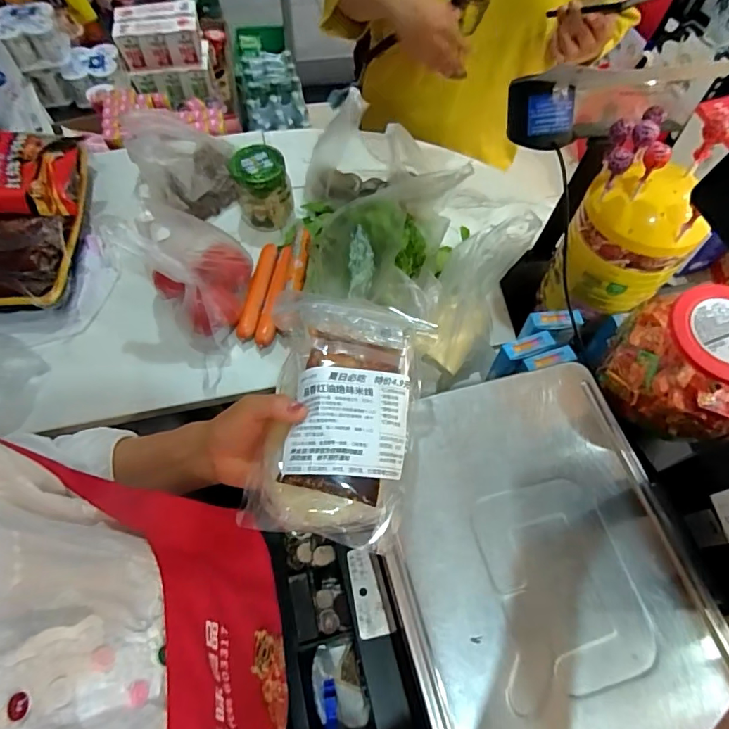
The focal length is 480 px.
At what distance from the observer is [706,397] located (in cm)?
45.7

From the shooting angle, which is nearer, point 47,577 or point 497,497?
point 47,577

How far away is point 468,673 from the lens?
0.380 metres

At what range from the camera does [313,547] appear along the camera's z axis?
52.4 centimetres

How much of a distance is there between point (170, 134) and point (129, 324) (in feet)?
1.058

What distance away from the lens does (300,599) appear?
50.1 cm

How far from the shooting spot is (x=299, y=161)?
882 millimetres

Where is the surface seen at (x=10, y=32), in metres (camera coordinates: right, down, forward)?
(-0.789, -0.739, 1.079)

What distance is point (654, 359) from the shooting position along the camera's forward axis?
0.467m

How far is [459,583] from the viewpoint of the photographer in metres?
0.408

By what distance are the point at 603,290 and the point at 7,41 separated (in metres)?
1.349

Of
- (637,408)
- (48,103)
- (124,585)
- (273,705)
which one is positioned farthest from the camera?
(48,103)

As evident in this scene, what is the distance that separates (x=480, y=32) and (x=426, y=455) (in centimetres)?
75.2

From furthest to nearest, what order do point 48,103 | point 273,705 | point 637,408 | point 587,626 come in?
point 48,103 > point 637,408 > point 587,626 > point 273,705

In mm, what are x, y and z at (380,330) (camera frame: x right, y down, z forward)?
(13, -28, 394)

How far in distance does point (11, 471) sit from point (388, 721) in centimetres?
37.8

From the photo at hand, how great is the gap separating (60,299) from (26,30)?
824mm

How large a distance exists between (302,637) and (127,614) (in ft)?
0.841

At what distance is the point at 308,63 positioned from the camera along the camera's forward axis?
2.120 metres

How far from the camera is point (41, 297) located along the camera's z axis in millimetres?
687

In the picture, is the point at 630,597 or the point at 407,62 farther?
the point at 407,62

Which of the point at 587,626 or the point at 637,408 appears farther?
the point at 637,408

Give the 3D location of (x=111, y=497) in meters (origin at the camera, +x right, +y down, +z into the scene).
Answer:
(-0.182, 0.096, 0.348)
